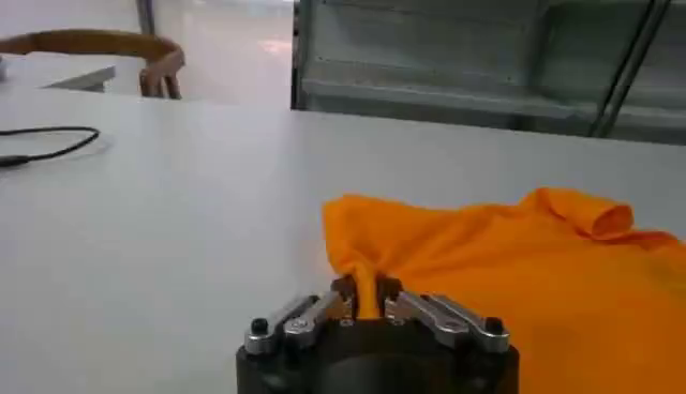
1. For this image, determine the depth of the T-shirt at (515, 268).
About 24.0 cm.
2. Tell me: the spot at (251, 69) or the spot at (40, 105), which is nearer the camera?
The spot at (40, 105).
3. Which of the two, the spot at (302, 117) or the spot at (127, 16), is further from the camera?
The spot at (127, 16).
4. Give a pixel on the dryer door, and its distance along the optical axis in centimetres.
Not in frame.
